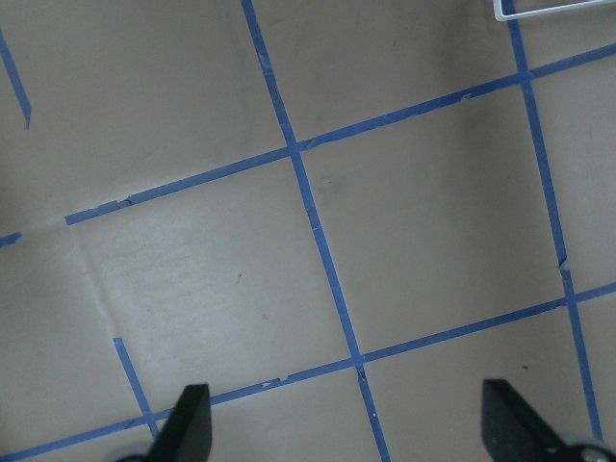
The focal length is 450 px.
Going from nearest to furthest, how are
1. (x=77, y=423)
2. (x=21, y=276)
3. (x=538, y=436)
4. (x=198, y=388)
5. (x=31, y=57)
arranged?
(x=538, y=436), (x=198, y=388), (x=31, y=57), (x=21, y=276), (x=77, y=423)

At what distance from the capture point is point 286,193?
462 millimetres

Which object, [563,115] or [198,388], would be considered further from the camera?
[563,115]

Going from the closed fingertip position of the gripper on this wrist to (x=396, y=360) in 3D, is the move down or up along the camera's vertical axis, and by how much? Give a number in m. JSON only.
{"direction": "down", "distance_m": 0.086}

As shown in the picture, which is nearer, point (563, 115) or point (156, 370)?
point (563, 115)

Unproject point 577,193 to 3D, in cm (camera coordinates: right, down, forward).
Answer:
(27.6, -3.8, 46.0)

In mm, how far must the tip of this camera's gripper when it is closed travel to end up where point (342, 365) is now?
350

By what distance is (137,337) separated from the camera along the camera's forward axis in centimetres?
49.3

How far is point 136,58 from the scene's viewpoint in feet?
1.44

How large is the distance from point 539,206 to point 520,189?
0.03 meters

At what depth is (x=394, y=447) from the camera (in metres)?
0.52

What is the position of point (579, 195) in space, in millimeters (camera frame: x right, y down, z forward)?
(278, -36, 460)

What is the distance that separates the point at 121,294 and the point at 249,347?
0.15m

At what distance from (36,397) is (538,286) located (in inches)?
22.55

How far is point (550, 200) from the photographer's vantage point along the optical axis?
1.514ft

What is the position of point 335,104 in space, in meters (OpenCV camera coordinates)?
(0.025, -0.126, 0.446)

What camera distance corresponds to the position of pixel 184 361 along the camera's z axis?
0.50 meters

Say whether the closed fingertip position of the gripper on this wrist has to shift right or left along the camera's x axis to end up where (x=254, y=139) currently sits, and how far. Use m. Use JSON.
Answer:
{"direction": "left", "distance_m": 0.068}

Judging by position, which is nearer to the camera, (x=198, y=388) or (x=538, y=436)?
(x=538, y=436)

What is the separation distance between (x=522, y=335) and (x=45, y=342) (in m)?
0.53

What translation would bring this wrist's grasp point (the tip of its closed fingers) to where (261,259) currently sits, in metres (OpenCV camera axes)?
(-0.063, -0.028, 0.315)

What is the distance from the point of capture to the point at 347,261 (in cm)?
47.5

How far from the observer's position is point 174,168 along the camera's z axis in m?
0.46

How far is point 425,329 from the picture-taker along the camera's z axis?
488 millimetres

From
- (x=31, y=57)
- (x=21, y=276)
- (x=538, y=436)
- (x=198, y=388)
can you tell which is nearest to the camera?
(x=538, y=436)

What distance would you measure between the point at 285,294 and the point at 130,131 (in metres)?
0.23

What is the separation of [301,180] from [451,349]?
0.25 metres
